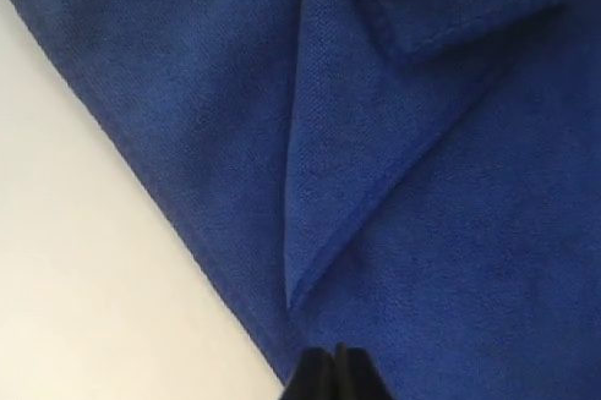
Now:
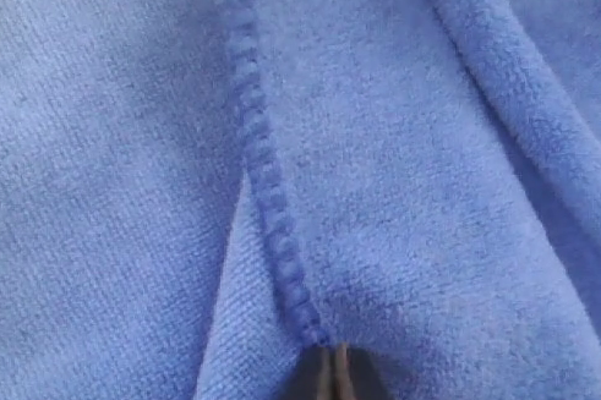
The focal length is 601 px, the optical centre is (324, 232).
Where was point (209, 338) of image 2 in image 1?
out of view
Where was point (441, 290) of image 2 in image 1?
out of view
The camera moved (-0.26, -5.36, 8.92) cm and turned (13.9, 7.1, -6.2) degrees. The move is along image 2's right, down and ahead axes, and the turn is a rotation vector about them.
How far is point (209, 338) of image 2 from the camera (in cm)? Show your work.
Same point in image 1: out of view, so can't triangulate
Depth ≈ 11.4 cm
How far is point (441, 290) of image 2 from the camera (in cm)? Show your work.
Same point in image 1: out of view, so can't triangulate
Depth ≈ 12.0 cm
